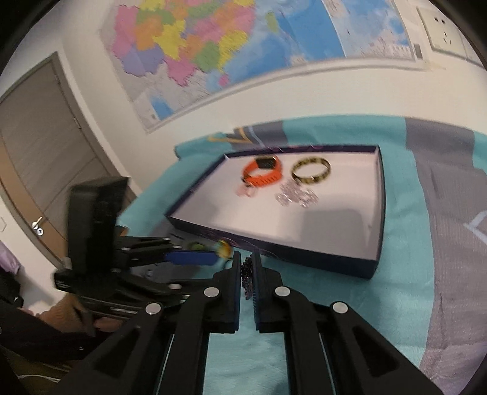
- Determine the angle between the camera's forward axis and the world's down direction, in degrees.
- ~56°
